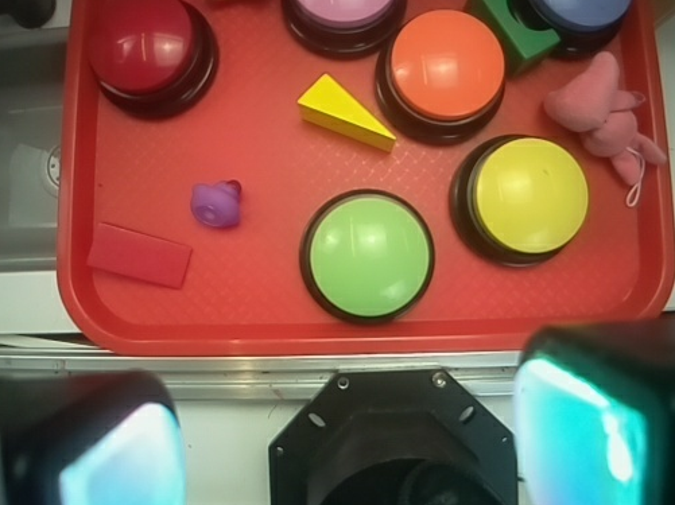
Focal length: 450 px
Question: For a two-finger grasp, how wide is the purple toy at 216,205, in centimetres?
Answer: Looks like 2.9 centimetres.

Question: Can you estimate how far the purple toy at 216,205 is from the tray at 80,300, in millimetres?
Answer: approx 110 millimetres

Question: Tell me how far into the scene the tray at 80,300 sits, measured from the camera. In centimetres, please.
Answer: 27.8 centimetres.

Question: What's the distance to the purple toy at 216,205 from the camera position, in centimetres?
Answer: Looks like 27.0 centimetres.

